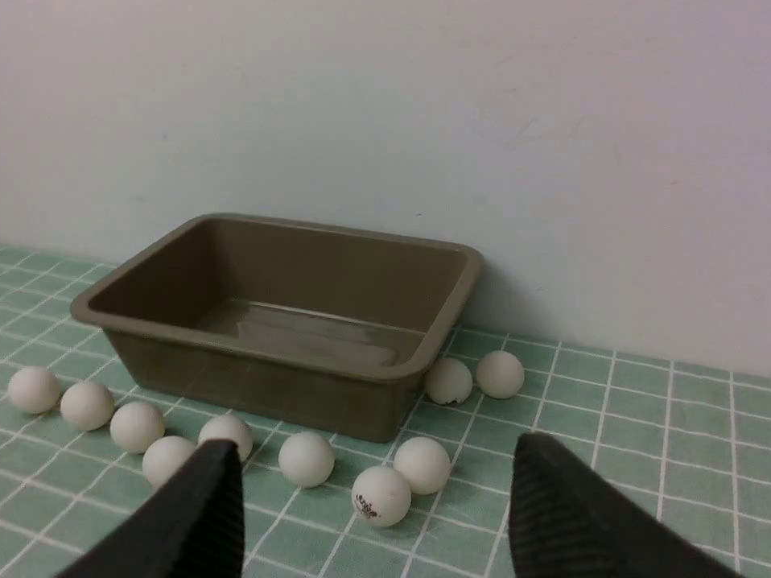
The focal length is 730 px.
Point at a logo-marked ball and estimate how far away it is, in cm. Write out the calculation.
Location: (381, 496)
Endpoints: (360, 473), (401, 518)
Size in pixels = √((401 - 360)² + (518 - 473)²) = 61 px
Real size ≈ 4.0 cm
Distance from the camera = focal length × real size / size in pixels = 730 × 4.0 / 61 = 47.9 cm
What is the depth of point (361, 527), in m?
0.50
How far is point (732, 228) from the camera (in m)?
0.59
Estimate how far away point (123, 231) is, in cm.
85.0
